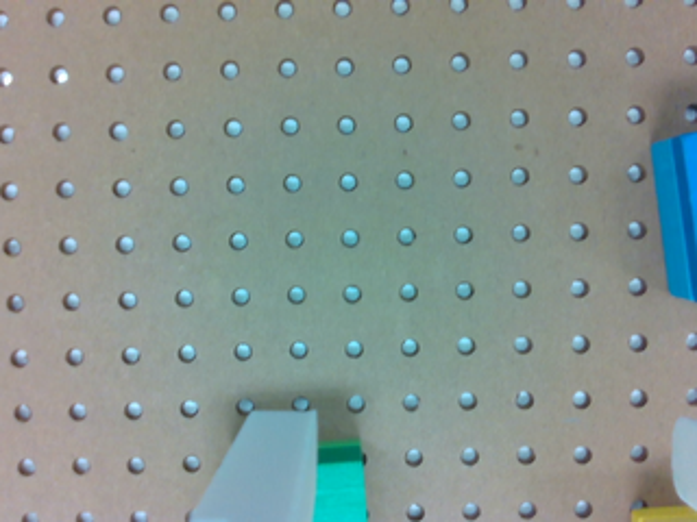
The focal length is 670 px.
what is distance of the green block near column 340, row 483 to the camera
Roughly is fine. 11 in.
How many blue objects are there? Just one.
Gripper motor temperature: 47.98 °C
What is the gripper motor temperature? 47.98 °C
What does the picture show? A tan pegboard with rows of round holes, a blue object at the right edge, grey and green pieces at the bottom, and bits of white and yellow in the lower right corner.
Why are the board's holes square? The holes in the board are round, not square.
